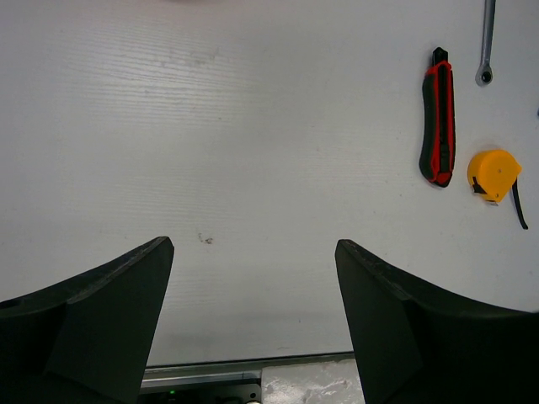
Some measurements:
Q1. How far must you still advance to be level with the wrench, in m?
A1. 0.298 m

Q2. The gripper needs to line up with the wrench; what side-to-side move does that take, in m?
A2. 0.273 m to the right

